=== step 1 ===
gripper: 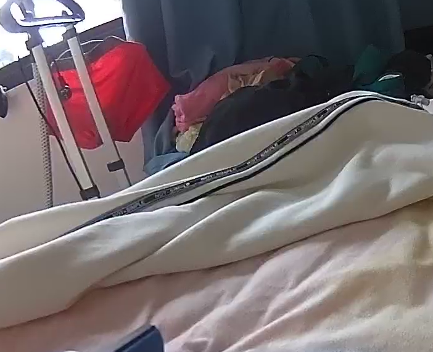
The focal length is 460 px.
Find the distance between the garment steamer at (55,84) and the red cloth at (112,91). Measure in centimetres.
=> 22.9
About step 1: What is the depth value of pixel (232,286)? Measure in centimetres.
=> 38.0
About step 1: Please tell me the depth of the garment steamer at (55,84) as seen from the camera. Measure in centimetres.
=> 109.1
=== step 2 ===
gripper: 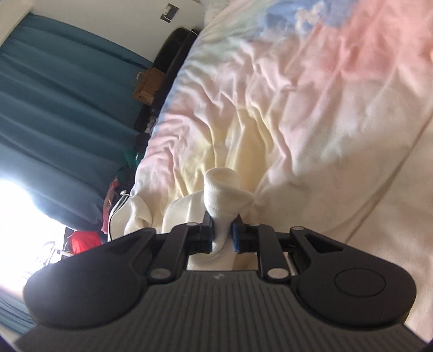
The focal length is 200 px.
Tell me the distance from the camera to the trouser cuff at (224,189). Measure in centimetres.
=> 11.4
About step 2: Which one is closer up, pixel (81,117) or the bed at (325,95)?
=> bed at (325,95)
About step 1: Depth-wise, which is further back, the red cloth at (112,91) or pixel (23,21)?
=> red cloth at (112,91)
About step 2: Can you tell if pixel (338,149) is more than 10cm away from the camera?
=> yes
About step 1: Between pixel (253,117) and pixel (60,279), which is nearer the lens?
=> pixel (60,279)
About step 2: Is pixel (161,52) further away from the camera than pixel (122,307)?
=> yes
